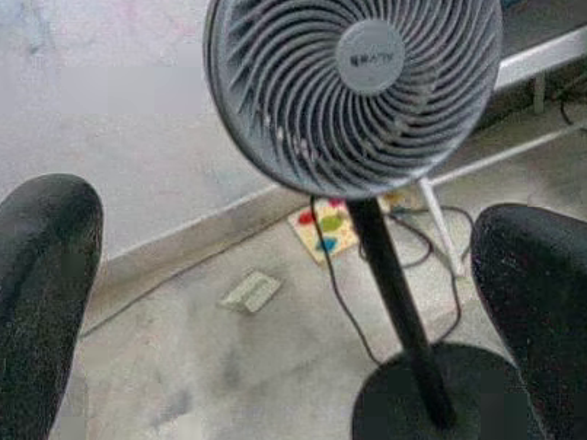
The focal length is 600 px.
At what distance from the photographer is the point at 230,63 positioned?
0.460 m

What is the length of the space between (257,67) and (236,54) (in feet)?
0.065

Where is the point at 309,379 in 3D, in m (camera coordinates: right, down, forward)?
(0.026, 0.280, 1.070)

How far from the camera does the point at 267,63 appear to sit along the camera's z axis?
470 mm

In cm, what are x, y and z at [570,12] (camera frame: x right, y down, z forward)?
(46.0, -34.6, 99.4)

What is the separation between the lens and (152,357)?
1229 mm

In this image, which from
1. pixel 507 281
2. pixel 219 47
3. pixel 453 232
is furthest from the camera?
pixel 453 232

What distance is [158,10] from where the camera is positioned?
1.149 metres

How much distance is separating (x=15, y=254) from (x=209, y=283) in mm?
1295

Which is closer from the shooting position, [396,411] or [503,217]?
[503,217]

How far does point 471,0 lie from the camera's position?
509 millimetres

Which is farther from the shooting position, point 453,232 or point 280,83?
point 453,232

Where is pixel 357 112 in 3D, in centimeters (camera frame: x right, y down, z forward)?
(5.4, -9.2, 50.6)

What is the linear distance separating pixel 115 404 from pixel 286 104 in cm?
89.2

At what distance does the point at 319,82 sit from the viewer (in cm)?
48.7

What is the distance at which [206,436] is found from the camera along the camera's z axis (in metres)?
1.049

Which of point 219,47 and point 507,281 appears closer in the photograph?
point 507,281

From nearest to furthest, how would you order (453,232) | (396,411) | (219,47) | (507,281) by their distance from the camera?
(507,281), (219,47), (396,411), (453,232)

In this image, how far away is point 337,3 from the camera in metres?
0.473

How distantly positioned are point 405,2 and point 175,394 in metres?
0.890

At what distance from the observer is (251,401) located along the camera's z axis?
107.3 cm

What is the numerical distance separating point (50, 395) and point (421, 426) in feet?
3.042

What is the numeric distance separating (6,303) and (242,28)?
1.397ft
